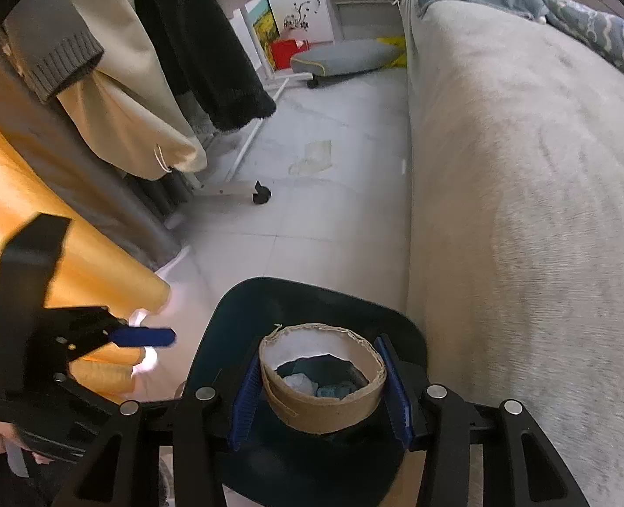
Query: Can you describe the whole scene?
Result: A gripper with blue pads holds a cardboard ring above a dark bin in a narrow space. Clothes hang on the left beside yellow-orange fabric, and a large surface draped in light grey-beige cloth runs along the right. Farther back, a grey cushioned item and some colourful items sit near the end of the pale floor.
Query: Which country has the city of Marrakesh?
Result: Marrakesh is in Morocco.
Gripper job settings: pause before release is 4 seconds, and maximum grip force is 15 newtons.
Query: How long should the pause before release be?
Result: 4 seconds
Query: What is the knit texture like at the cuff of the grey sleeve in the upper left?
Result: Ribbed
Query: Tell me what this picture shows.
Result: A black gripper holds a short cardboard ring over a dark bin on a pale floor, between hanging clothes and a fabric-covered piece of furniture.
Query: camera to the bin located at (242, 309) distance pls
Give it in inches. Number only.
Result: 11.5
